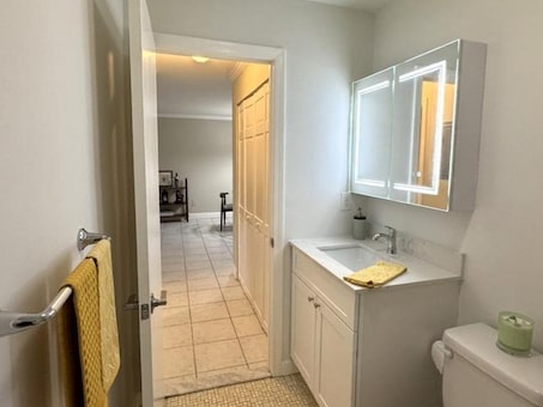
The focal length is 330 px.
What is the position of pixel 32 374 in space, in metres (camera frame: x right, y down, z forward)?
(-0.47, 0.33, 0.66)

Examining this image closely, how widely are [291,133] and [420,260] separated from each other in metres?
1.05

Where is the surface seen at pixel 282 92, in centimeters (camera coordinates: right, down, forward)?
(7, -69, 199)

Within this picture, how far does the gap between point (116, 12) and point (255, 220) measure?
182 cm

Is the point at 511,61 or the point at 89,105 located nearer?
the point at 89,105

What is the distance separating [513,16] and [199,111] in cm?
650

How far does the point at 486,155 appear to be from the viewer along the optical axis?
141cm

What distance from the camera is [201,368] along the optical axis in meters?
2.31

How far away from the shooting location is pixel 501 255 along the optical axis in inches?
53.4

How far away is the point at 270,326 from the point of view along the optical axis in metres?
2.23

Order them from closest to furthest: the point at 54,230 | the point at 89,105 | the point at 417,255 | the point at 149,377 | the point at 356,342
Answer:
the point at 54,230, the point at 89,105, the point at 149,377, the point at 356,342, the point at 417,255

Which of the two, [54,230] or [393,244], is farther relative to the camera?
[393,244]

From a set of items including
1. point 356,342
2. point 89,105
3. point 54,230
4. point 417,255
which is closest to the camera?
point 54,230

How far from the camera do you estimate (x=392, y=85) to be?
1738mm

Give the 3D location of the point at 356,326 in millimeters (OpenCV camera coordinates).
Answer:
(380, 541, 1460)

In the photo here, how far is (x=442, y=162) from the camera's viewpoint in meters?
1.45

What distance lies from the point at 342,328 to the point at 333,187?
94 centimetres

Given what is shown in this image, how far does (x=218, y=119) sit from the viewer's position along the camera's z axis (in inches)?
311

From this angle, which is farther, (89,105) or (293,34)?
(293,34)

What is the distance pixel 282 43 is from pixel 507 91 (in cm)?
124

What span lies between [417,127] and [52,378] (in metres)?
1.67

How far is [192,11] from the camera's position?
1.82m

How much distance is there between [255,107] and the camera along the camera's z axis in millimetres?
2679
